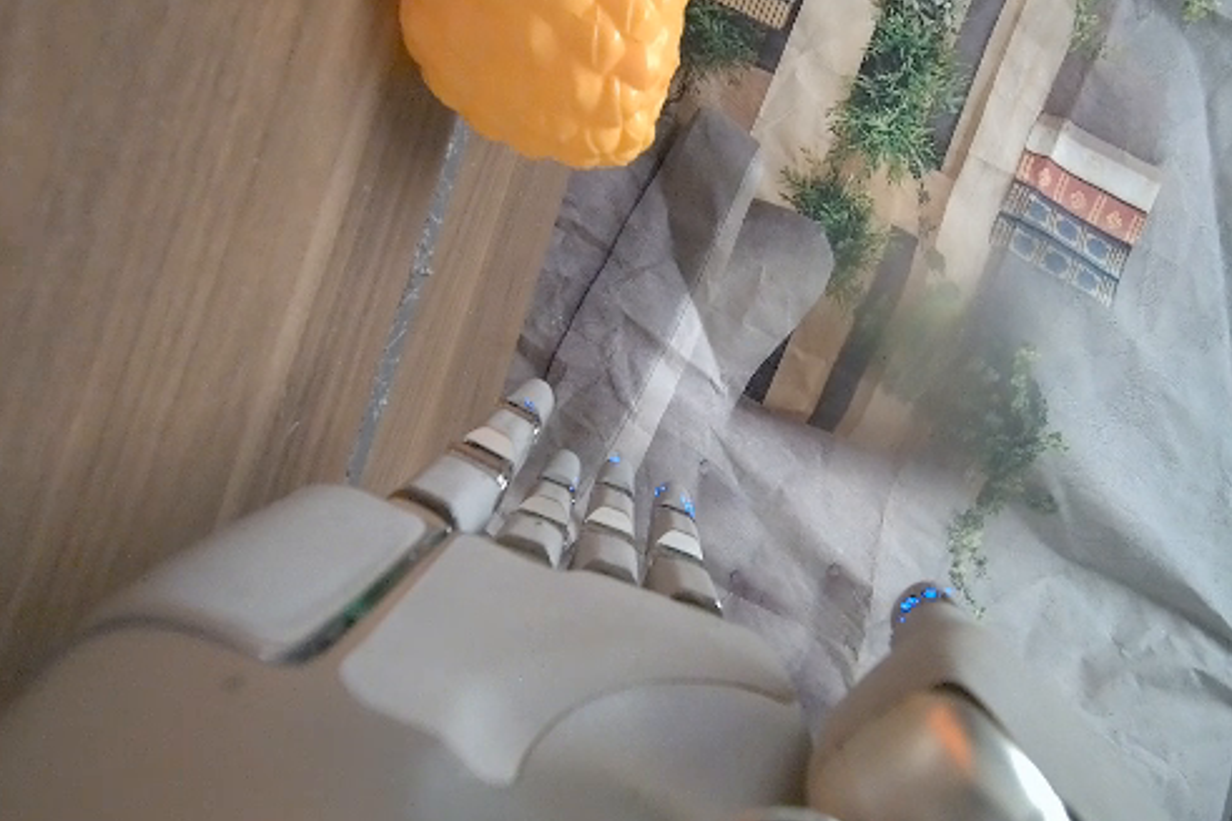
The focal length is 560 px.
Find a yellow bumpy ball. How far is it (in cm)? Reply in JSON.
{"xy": [540, 41], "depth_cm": 16.9}
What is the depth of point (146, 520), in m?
0.149
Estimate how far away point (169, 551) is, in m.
0.161
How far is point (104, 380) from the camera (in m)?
0.125
